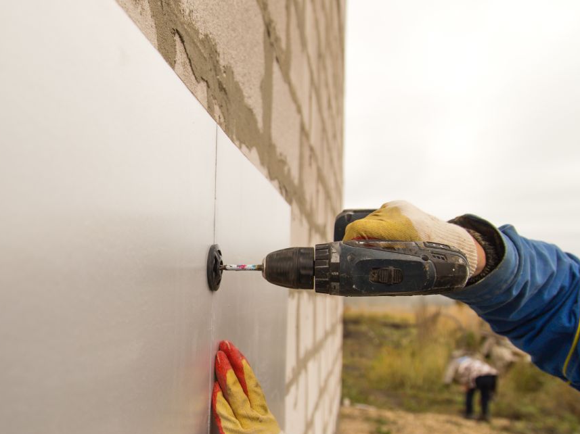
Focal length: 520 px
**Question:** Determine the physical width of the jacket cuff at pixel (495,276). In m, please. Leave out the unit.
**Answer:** 0.105

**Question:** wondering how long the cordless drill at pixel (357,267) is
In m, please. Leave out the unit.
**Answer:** 0.227

